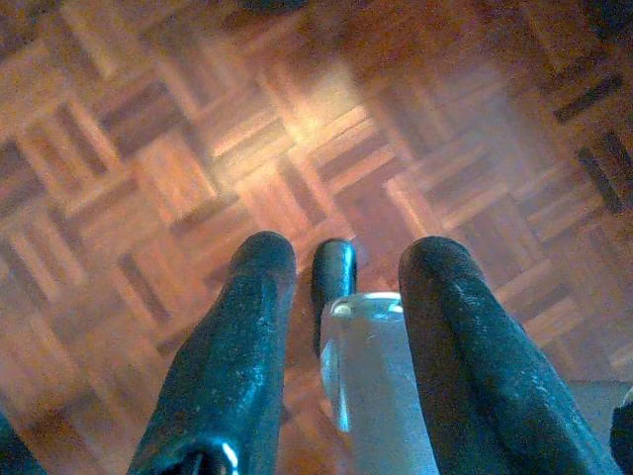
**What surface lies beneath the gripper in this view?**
A wooden parquet floor lies beneath the gripper.

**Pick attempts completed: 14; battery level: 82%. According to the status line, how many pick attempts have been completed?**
14 pick attempts

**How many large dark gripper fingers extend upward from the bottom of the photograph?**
There are two large dark gripper fingers.

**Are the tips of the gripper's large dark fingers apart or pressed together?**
The tips of the fingers are apart.

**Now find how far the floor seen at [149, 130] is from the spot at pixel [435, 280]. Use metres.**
approximately 0.665 metres

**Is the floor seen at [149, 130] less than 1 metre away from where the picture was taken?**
yes

